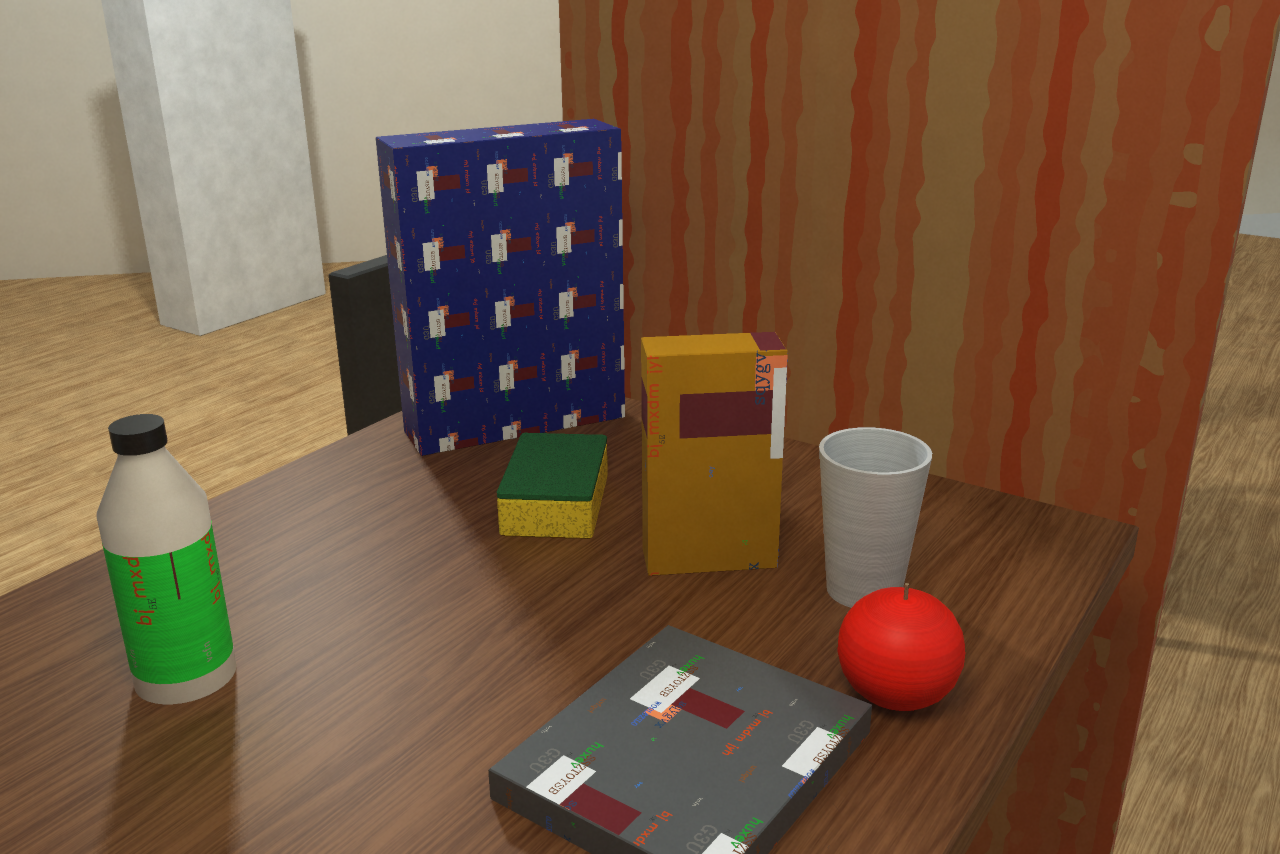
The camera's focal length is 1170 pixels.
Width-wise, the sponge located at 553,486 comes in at 81 mm.
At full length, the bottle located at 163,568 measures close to 180 mm.
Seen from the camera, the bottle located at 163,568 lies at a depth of 682 mm.
